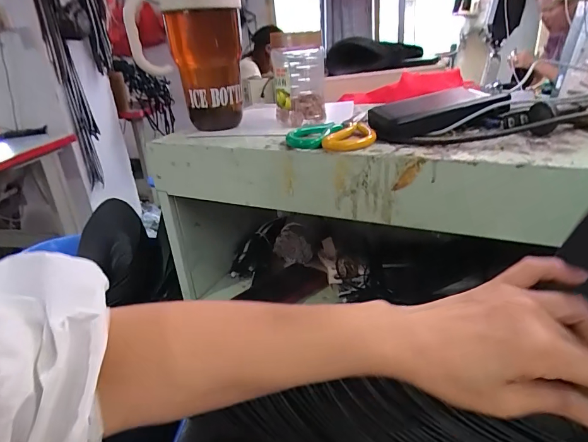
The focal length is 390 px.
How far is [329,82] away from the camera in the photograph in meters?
1.385

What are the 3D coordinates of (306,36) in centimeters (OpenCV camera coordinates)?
(1.6, -24.2, 51.3)

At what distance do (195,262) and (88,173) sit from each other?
1911mm

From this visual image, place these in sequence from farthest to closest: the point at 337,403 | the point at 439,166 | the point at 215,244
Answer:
the point at 215,244
the point at 439,166
the point at 337,403

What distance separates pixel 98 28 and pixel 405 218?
80.84 inches

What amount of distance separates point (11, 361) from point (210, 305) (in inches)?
4.47

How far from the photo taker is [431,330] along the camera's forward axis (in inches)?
9.25

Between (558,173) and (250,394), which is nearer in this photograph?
(250,394)

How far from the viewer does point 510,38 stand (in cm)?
228.5

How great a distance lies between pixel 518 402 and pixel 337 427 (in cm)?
16.7

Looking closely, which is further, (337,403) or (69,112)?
(69,112)

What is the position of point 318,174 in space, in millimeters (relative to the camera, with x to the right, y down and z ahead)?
(28, -53, 443)

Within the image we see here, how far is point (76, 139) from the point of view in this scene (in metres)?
2.076

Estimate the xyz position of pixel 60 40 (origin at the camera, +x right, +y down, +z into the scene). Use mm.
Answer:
(-1103, -850, 1844)

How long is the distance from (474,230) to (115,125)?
7.752 ft

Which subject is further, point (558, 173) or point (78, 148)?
point (78, 148)

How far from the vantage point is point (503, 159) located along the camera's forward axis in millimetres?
357

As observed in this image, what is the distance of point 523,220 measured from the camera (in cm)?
36.2

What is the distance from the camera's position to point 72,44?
76.08 inches

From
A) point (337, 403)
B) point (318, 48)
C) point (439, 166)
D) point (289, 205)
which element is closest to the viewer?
point (337, 403)

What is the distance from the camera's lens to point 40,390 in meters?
0.206

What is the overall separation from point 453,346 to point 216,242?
1.596ft

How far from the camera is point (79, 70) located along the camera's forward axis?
2.032m
